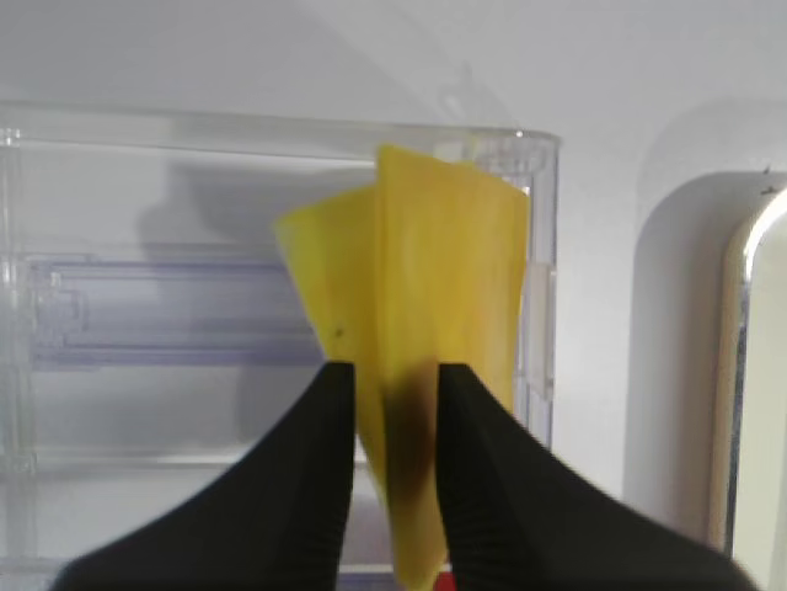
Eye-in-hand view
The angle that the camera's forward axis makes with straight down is 8°.
